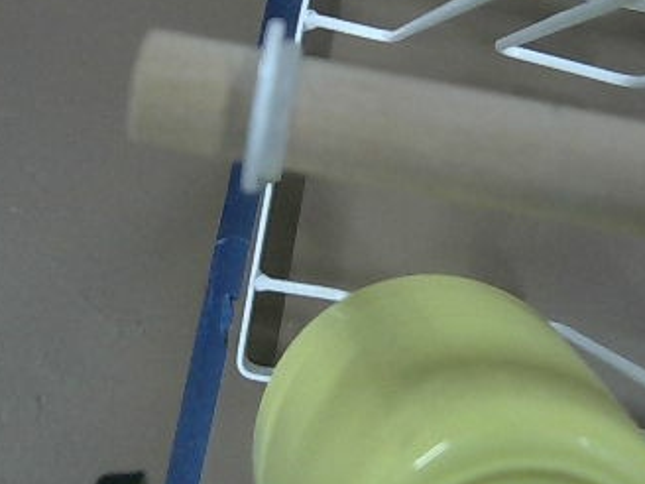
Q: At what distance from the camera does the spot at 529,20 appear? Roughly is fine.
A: 27 cm
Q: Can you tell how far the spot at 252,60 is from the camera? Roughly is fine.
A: 10 cm
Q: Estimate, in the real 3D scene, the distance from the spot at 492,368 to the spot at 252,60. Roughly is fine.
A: 6 cm
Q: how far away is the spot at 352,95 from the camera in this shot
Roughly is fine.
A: 10 cm
